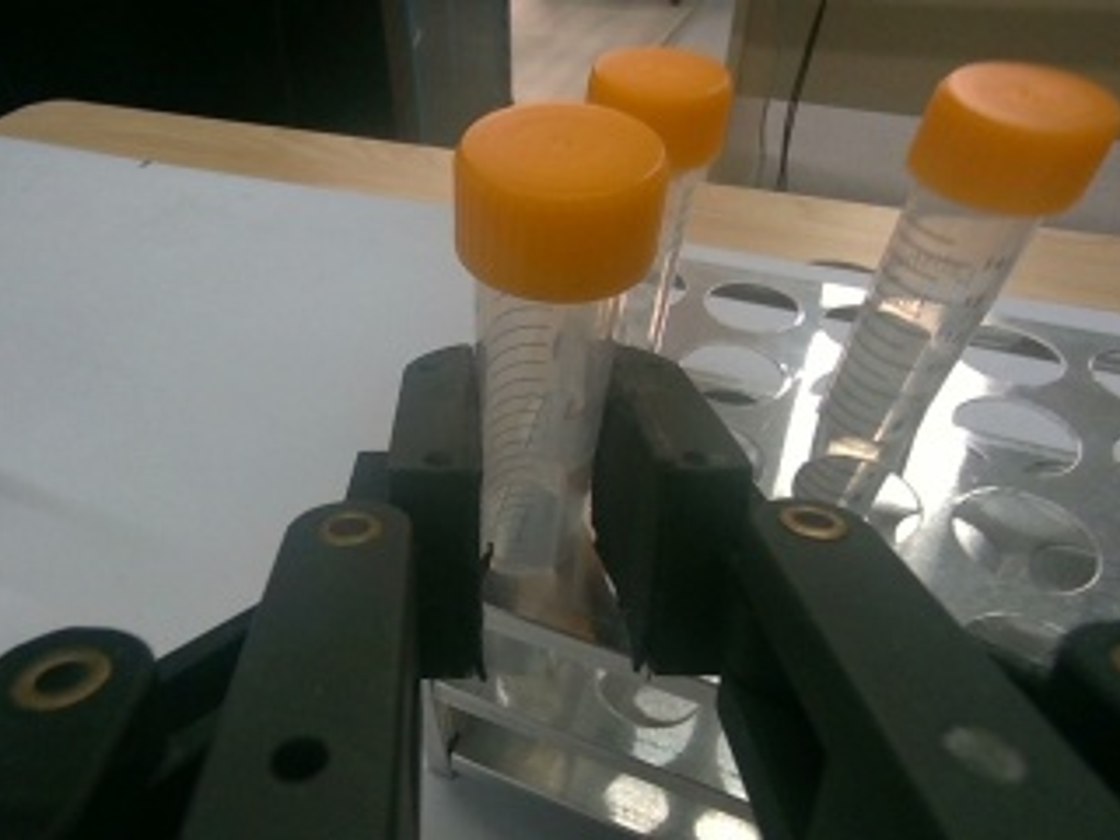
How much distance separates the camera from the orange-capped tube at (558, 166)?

about 6.2 centimeters

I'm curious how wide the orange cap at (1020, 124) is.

about 2.0 centimeters

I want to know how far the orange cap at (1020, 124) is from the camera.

about 8.8 centimeters

